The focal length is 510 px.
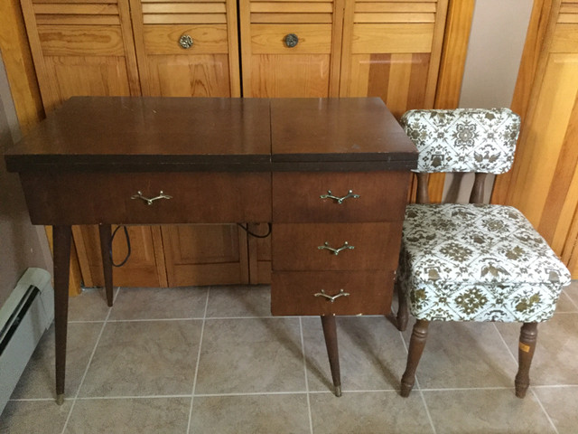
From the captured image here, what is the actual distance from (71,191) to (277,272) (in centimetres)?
53

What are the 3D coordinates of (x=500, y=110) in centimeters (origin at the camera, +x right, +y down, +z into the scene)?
(65, -32, 154)

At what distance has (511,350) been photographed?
1679mm

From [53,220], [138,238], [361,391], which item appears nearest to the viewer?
[53,220]

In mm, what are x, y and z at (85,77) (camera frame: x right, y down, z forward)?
(-632, -433, 1566)

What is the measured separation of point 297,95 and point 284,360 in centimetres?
86

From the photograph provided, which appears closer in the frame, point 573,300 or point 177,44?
point 177,44

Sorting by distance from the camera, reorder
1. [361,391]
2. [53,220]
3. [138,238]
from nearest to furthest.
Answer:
[53,220] < [361,391] < [138,238]

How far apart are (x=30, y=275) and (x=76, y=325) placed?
0.26 meters

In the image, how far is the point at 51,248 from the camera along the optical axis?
1.80m

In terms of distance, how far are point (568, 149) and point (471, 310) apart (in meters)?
0.80

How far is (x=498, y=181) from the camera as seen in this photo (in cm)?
180

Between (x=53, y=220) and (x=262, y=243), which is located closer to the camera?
(x=53, y=220)

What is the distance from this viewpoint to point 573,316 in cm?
184

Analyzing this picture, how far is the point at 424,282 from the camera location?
52.2 inches

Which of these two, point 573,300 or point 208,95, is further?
point 573,300

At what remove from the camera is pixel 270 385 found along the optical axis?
1.54 m

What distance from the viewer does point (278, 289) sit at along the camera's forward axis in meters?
1.31

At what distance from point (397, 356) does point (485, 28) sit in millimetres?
1069

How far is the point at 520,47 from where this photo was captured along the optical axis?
5.19 ft

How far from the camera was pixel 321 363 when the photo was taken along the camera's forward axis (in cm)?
162

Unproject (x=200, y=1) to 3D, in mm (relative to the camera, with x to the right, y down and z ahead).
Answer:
(-259, -634, 1486)

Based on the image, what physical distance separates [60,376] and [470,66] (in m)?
1.55
